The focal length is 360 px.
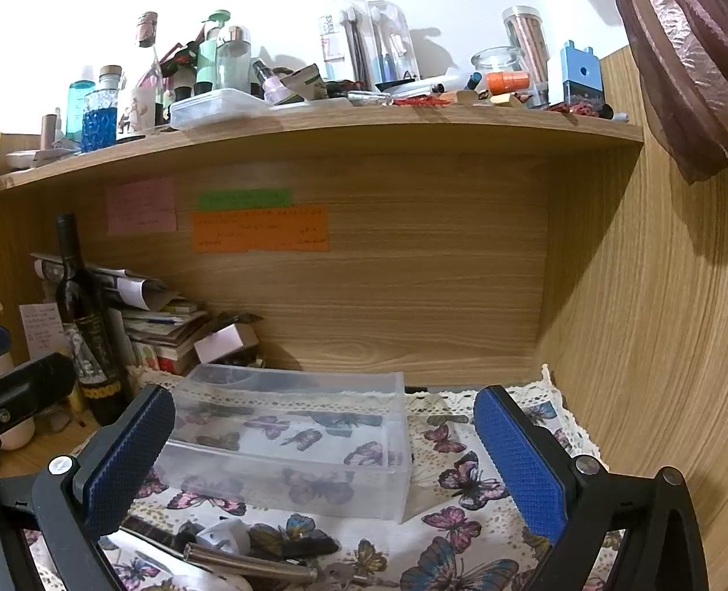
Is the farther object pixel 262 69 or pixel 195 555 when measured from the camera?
pixel 262 69

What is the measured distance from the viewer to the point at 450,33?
404 mm

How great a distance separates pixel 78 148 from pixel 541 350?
2.246ft

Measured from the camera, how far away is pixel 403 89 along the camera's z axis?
290 mm

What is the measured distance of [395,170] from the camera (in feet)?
1.48

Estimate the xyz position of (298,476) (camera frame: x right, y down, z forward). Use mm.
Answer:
(-52, 151, 265)

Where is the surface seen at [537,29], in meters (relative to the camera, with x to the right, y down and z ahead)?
(0.233, -0.332, 0.317)

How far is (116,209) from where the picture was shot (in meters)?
0.48

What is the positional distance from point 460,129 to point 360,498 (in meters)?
0.32

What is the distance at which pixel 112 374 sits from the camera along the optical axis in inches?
14.59

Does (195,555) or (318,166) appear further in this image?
(318,166)

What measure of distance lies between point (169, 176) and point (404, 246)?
0.37 m

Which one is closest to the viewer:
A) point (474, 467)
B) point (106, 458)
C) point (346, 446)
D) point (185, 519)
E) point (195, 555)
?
point (106, 458)

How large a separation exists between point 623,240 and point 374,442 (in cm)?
34.9

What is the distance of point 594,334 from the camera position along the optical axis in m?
0.34

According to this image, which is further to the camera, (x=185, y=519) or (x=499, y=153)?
(x=499, y=153)

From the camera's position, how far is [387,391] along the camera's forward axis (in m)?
0.45

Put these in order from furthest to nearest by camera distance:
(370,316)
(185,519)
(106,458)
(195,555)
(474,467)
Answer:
(370,316), (474,467), (185,519), (195,555), (106,458)

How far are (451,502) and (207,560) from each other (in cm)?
22.9

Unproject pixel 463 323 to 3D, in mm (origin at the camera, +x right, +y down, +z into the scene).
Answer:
(147, 41, 506)

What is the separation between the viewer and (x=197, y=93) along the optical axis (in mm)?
319

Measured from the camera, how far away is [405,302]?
1.649 feet

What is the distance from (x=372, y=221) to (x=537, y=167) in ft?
0.82
